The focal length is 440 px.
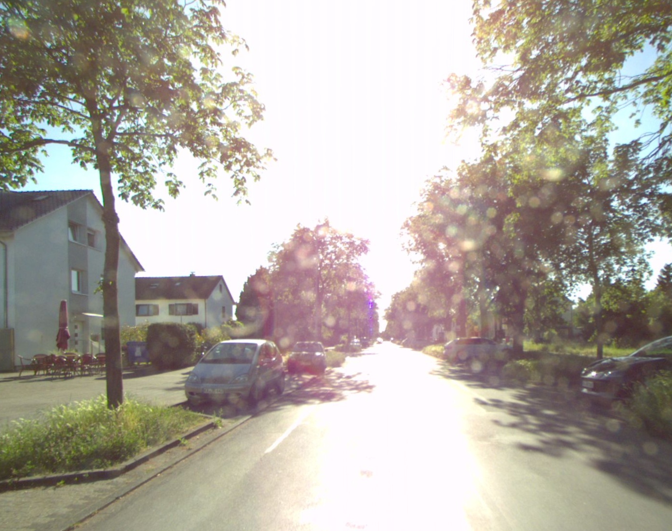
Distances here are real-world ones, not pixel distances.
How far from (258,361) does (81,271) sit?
1964cm

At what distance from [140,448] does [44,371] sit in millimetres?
18571

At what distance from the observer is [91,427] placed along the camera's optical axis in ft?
21.9

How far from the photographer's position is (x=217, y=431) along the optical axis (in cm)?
796

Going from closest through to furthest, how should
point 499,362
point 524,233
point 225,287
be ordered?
point 524,233
point 499,362
point 225,287

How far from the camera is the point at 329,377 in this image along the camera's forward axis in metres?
18.9

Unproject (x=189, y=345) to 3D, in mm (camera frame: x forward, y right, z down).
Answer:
(21746, -7018, 3942)

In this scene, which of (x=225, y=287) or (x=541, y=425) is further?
(x=225, y=287)

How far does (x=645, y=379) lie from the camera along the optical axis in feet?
25.9

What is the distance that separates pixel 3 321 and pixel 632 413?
24.9 m

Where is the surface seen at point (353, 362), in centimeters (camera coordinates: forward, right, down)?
(2910, 125, 652)

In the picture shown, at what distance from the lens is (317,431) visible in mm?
7685

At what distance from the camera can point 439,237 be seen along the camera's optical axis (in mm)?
21062

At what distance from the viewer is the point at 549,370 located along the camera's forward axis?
44.1ft

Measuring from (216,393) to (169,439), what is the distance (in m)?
3.27

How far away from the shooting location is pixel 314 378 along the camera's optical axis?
1803 cm

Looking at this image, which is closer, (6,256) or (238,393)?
(238,393)

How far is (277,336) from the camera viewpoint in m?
45.5

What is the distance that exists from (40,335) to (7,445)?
19.5 metres

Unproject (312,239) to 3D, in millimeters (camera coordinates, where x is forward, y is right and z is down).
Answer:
(27686, -1311, -1423)

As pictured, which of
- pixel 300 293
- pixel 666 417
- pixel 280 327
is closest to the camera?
pixel 666 417

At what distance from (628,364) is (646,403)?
2605mm

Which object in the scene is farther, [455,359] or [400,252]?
[400,252]
